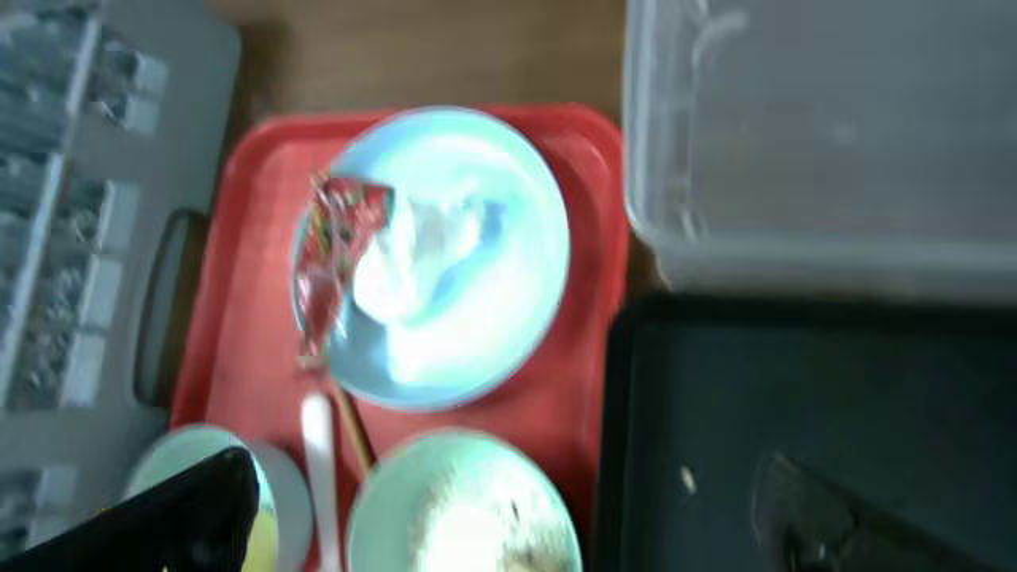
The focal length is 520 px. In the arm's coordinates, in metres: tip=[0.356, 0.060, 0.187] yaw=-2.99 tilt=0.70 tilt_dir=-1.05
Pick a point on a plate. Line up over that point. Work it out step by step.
Plate: pixel (494, 302)
Where the gripper would land: (601, 428)
Offset right in the picture ≈ -0.065 m
Offset up in the picture ≈ 0.070 m
Picture right, in the arm's axes = (cos(yaw), sin(yaw)) = (cos(-2.99), sin(-2.99)) = (-0.989, -0.151)
Picture up, in the arm's axes = (-sin(yaw), cos(yaw)) = (0.151, -0.989)
Move = offset right · picture right + offset up · picture up = -0.065 · (-0.989, -0.151) + 0.070 · (0.151, -0.989) = (0.075, -0.059) m
Goal = tip + move = (0.356, 0.060) + (0.075, -0.059) = (0.431, 0.001) m
Distance to move = √(0.075² + (-0.059)²) = 0.095 m
Lined up before moving (within 0.02 m)? 0.095 ≥ 0.02, so no
